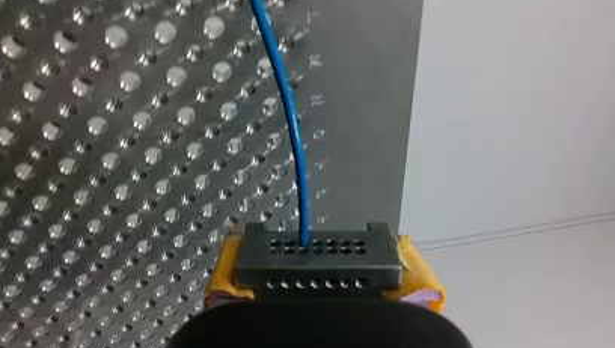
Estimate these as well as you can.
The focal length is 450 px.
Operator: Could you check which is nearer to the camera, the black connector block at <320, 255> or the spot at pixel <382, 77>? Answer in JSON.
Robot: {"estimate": "black connector block at <320, 255>"}
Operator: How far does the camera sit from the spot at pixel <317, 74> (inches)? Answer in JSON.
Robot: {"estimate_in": 8.5}
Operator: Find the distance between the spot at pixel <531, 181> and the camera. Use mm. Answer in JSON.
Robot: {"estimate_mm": 1112}
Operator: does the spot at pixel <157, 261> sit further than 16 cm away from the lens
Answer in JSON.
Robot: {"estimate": true}
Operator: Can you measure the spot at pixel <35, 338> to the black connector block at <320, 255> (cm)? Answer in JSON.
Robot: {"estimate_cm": 26.2}
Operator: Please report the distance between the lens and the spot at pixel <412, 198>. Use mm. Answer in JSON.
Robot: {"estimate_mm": 1081}
